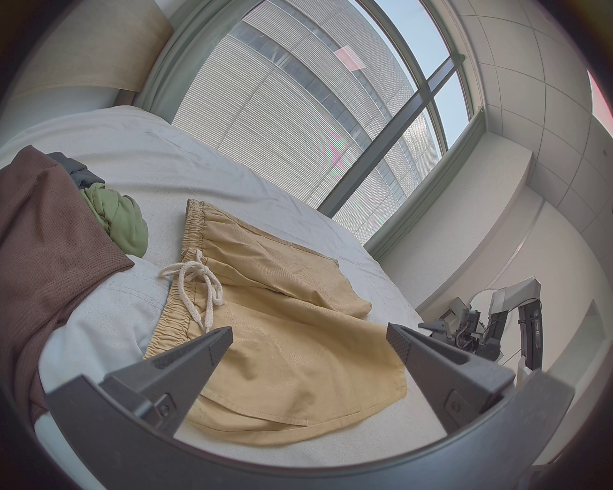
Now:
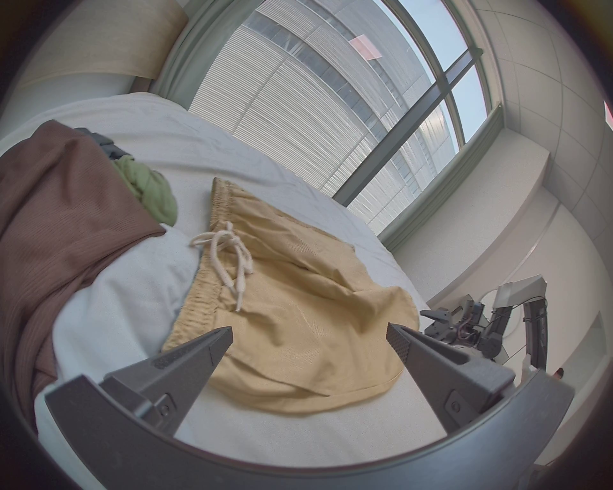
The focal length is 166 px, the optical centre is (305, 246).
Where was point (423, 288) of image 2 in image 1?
[411, 295]
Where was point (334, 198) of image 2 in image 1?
[319, 209]
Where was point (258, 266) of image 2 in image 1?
[230, 295]
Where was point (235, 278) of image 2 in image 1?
[203, 310]
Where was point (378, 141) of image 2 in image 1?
[362, 150]
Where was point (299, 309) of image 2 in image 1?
[273, 338]
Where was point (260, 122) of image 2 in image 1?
[244, 134]
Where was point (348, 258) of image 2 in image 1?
[331, 275]
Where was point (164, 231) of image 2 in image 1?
[131, 264]
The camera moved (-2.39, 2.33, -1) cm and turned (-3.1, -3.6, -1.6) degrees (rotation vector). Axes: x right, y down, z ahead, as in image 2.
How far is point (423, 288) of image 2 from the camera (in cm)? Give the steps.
Same point in image 1: (411, 295)
Lens distortion: too large to triangulate
Estimated depth ≈ 164.6 cm
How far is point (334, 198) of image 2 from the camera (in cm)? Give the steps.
Same point in image 1: (319, 209)
Lens distortion: small
With the camera's turn undone = (319, 209) rotated by (3.1, 3.6, 1.6) degrees = (331, 200)
Disparity in x = 331 - 334 = -3 px, too small to triangulate
Estimated depth ≈ 149.6 cm
